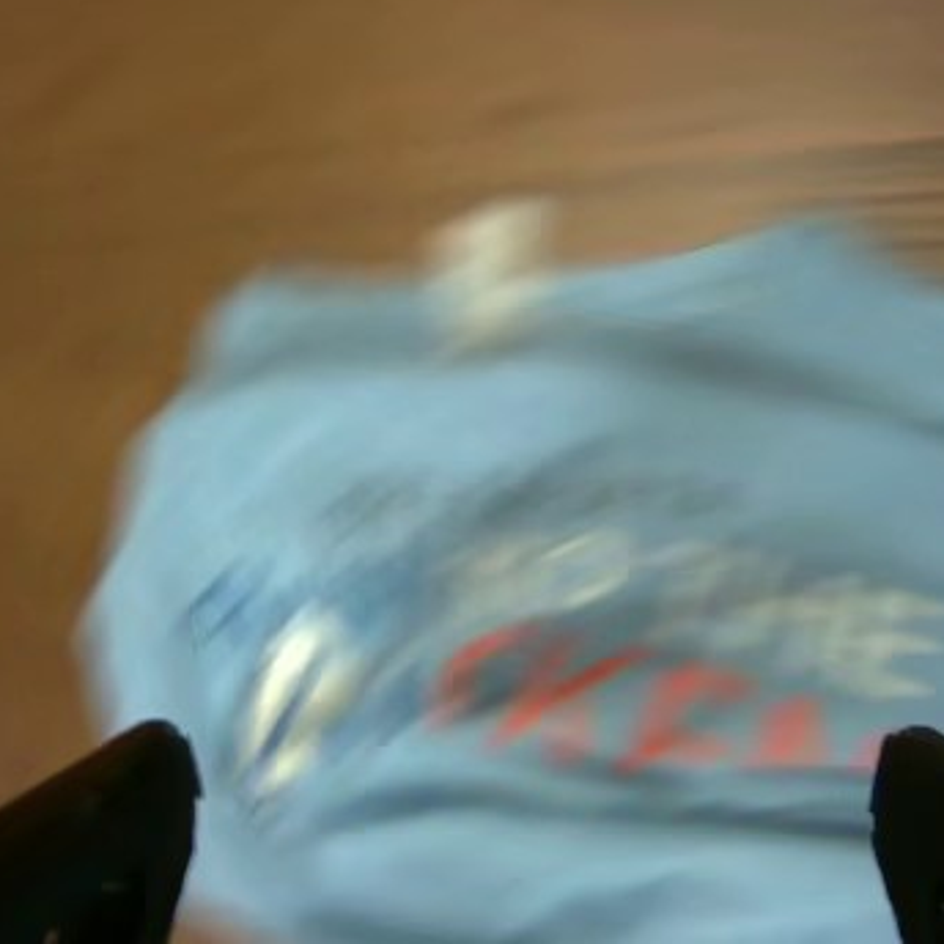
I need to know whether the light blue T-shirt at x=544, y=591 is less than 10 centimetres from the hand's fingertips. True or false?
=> False.
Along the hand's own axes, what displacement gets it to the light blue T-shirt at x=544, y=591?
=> Right 0.3 centimetres; down 12.3 centimetres; forward 21.9 centimetres.
